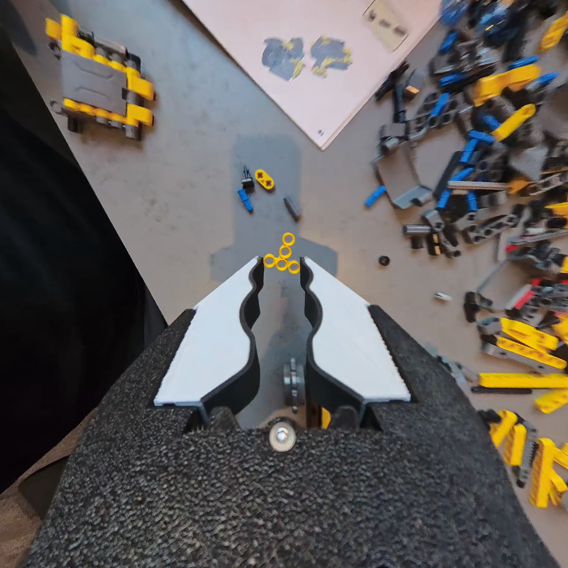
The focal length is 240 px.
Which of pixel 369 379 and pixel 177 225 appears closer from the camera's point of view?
pixel 369 379

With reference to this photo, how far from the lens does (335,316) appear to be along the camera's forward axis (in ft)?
0.299

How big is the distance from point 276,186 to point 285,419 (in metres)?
0.192

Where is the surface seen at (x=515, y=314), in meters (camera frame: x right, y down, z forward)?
(0.179, 0.023, 0.184)

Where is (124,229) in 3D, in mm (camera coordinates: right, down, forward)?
(-123, -42, 185)

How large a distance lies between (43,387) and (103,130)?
22.1cm

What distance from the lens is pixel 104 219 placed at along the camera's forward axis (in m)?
0.248

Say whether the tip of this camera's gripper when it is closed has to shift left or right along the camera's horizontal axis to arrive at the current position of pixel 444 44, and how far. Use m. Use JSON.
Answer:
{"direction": "right", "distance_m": 0.101}

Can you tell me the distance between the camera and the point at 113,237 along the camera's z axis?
0.820ft

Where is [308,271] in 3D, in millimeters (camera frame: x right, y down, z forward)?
(13, -6, 121)

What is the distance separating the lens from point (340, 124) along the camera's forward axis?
0.538ft

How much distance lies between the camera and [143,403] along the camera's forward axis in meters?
0.062

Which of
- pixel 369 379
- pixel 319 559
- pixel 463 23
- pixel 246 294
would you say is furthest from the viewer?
pixel 463 23

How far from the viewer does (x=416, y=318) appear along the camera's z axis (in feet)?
0.626

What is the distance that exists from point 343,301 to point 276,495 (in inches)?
2.73

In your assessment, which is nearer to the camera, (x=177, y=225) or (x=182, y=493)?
(x=182, y=493)

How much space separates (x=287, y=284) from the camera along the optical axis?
18.9cm

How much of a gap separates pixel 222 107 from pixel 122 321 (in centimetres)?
22.9

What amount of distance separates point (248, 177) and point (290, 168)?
3.1cm

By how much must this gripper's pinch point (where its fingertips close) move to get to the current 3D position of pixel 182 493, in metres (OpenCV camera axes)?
(-0.018, 0.052, -0.109)

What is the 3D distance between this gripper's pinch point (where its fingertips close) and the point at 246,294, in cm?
5.6

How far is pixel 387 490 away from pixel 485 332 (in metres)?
0.196

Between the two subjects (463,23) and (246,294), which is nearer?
(246,294)

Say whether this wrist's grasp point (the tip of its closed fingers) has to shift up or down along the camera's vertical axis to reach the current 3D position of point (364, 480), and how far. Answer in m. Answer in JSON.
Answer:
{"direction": "down", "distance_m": 0.051}

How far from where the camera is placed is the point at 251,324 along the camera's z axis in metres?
0.111

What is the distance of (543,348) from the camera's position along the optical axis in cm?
18.3

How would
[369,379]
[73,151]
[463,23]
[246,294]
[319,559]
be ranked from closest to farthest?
1. [319,559]
2. [369,379]
3. [246,294]
4. [463,23]
5. [73,151]
